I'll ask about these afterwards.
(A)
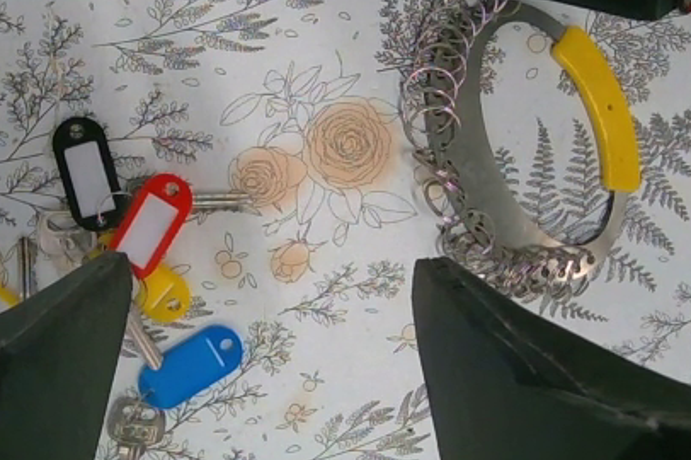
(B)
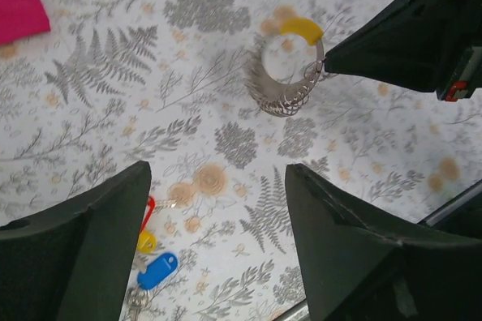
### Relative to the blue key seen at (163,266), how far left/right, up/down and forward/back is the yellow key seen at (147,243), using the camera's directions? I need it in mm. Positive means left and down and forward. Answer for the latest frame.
[19, -24, 3]

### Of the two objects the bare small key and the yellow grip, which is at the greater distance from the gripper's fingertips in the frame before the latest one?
yellow grip

